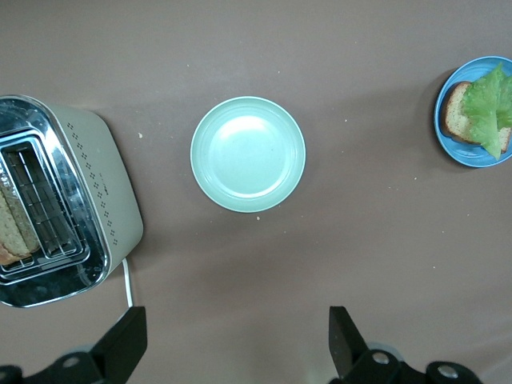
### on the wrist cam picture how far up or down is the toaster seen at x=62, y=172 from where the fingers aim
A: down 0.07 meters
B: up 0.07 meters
B

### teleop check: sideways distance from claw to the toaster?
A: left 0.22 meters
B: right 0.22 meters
A

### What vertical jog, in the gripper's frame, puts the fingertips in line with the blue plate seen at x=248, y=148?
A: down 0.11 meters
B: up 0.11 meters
B

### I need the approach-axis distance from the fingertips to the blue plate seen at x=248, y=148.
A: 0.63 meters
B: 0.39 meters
B

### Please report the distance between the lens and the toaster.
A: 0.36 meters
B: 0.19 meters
A

